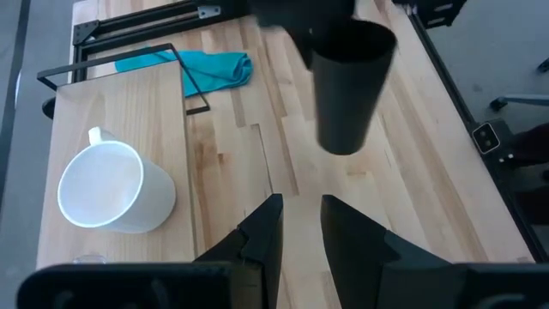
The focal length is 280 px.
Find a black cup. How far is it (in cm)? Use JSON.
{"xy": [355, 43], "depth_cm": 26.4}
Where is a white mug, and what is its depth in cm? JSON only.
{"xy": [117, 189], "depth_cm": 31.1}
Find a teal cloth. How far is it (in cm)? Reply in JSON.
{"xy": [221, 69], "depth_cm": 57.0}
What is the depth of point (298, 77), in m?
0.57
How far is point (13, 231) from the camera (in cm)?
141.0
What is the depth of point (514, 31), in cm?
149.0
